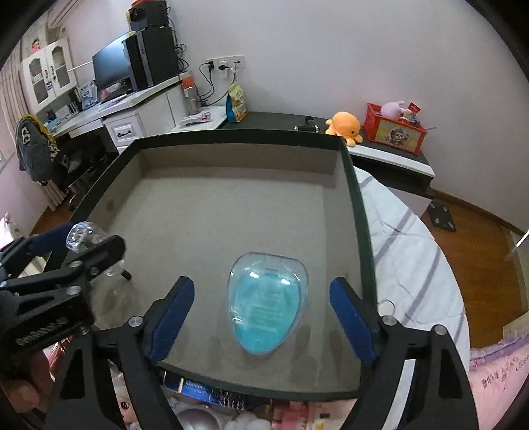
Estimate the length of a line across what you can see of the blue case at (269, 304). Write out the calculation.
Physical span ≈ 5.7 cm
Opposite edges: (227, 300), (304, 308)
Span in pixels = √((304 − 227)² + (308 − 300)²) = 77 px
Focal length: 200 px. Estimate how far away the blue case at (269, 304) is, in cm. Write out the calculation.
Depth = focal length × physical span / span in pixels = 200 × 5.7 / 77 = 14.8 cm
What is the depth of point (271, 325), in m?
0.13
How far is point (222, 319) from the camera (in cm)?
14.4
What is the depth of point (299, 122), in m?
1.01
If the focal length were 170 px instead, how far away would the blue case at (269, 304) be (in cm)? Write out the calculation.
Depth = focal length × physical span / span in pixels = 170 × 5.7 / 77 = 12.6 cm
